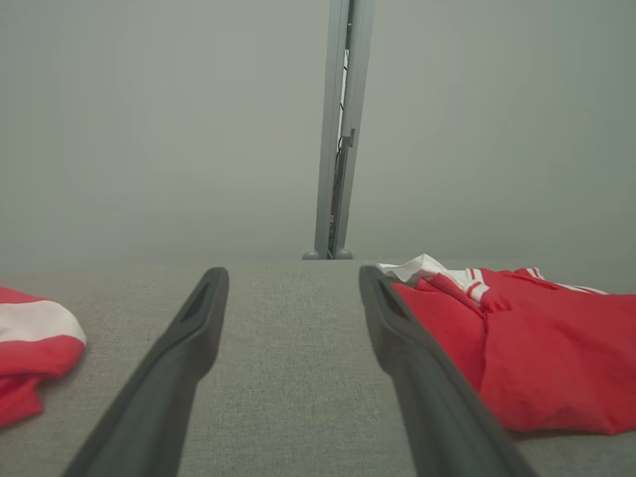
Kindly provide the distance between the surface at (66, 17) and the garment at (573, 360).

30.3 in

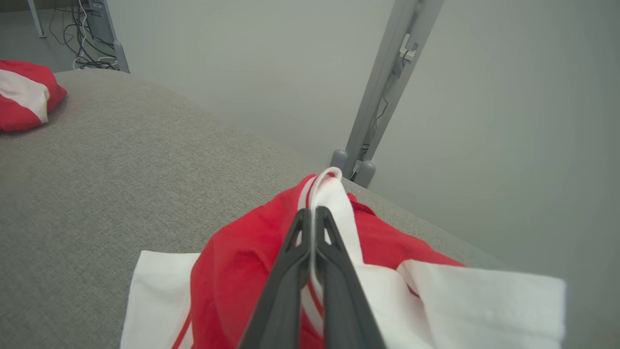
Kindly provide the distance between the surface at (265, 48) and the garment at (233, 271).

22.2 in

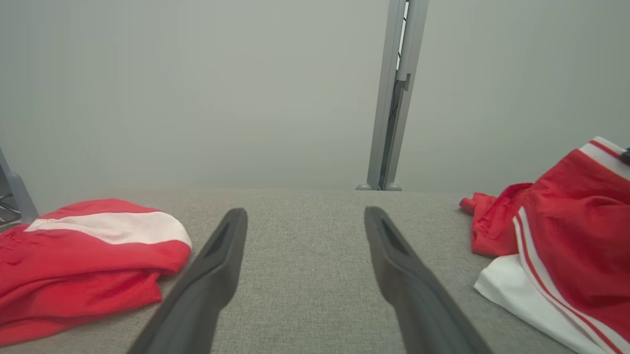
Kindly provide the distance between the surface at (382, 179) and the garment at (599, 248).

20.4 in

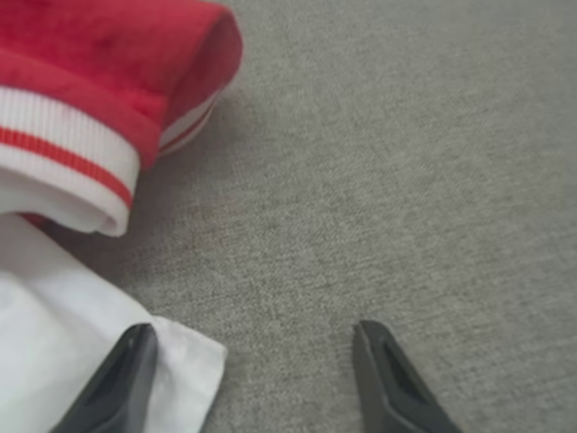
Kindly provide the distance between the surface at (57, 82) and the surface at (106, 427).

2.3 in

